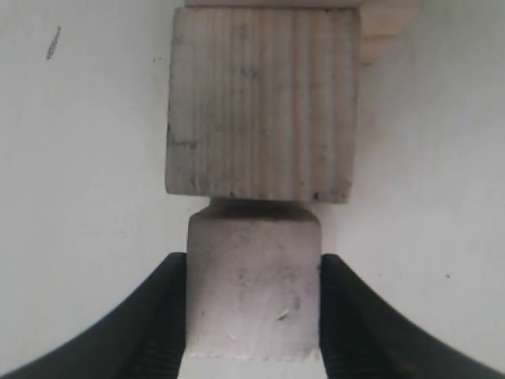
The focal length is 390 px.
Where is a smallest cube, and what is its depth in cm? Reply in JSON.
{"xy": [254, 293], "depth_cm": 9.9}
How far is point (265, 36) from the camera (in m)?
0.098
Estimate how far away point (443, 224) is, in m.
0.144
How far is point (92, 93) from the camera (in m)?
0.156
